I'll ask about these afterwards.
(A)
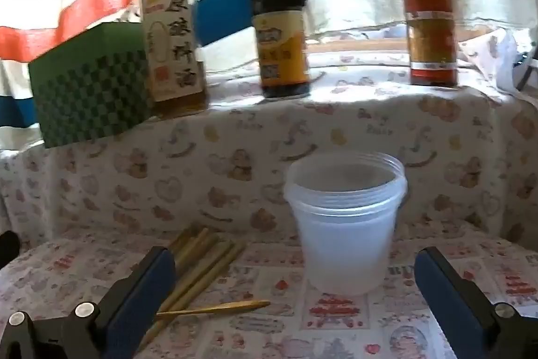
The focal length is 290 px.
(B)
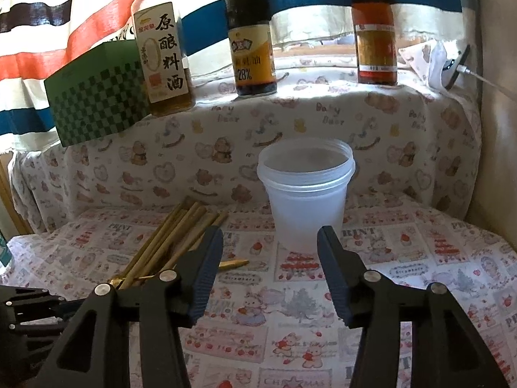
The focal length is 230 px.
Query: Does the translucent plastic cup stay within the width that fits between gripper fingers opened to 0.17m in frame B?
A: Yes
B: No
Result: A
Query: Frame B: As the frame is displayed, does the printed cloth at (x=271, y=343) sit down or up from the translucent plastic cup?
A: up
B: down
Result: B
